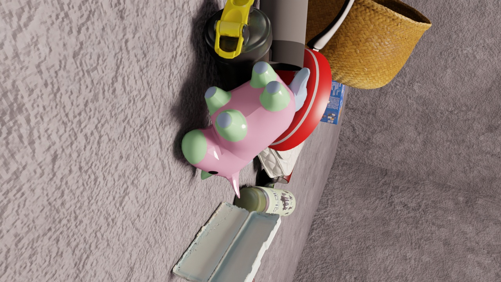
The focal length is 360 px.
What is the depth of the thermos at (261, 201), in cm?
91.9
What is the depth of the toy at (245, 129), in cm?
53.5
